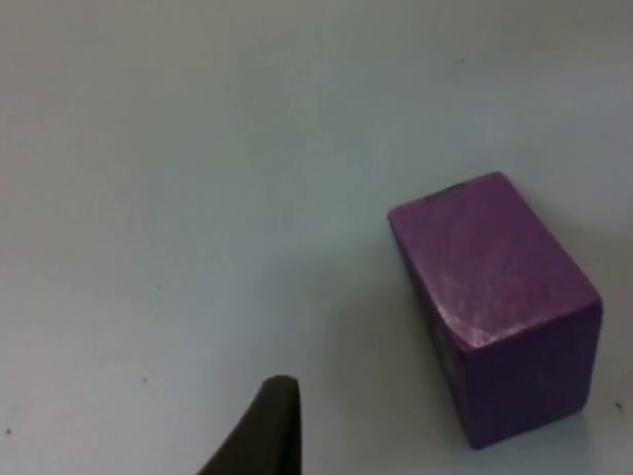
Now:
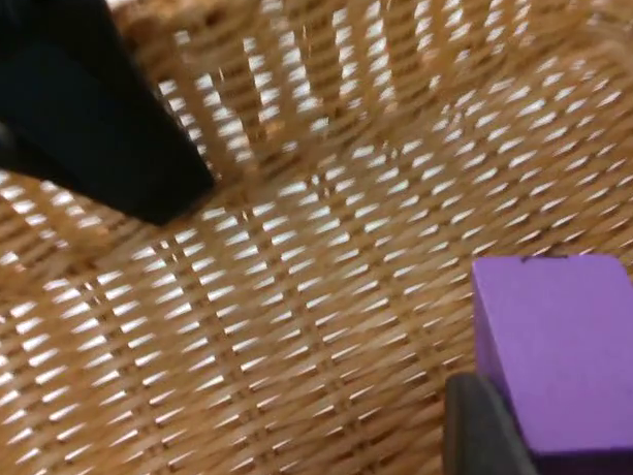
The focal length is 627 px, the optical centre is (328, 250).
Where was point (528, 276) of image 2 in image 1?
moved
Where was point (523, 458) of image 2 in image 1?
on the gripper
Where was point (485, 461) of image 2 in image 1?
on the gripper
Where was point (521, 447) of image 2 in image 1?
on the gripper
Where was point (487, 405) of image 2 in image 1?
on the gripper
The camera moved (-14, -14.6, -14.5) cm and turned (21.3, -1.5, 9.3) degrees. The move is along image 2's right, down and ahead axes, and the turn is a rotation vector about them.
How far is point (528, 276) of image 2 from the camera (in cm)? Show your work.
Same point in image 1: it moved, so can't triangulate
Estimated depth ~ 11.3 cm
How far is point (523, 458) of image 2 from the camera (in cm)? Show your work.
Same point in image 1: it moves with the camera, so can't triangulate
Estimated depth ~ 8.1 cm
